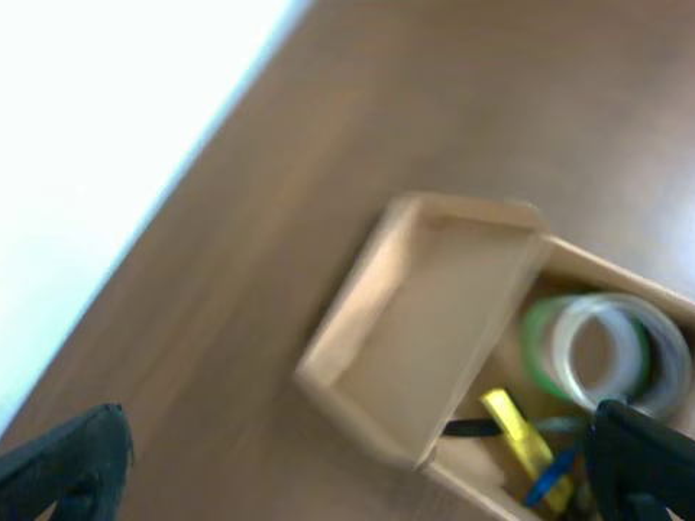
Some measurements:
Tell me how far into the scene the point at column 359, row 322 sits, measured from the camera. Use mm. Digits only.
442
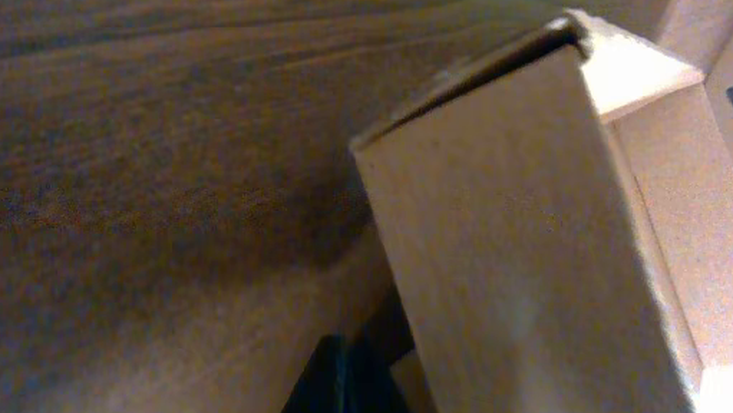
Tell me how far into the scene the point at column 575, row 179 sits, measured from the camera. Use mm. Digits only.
63
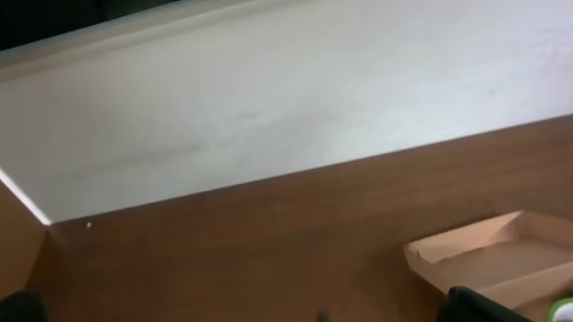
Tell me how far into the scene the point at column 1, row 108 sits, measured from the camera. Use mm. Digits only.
677
